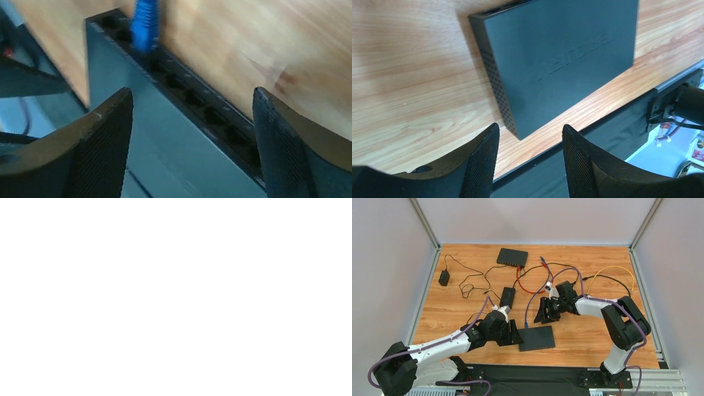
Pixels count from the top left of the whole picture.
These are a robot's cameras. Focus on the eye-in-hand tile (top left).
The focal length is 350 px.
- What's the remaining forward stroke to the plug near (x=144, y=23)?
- Around 0.046 m to go.
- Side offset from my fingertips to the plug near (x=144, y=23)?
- Best guess: 0.025 m to the left.
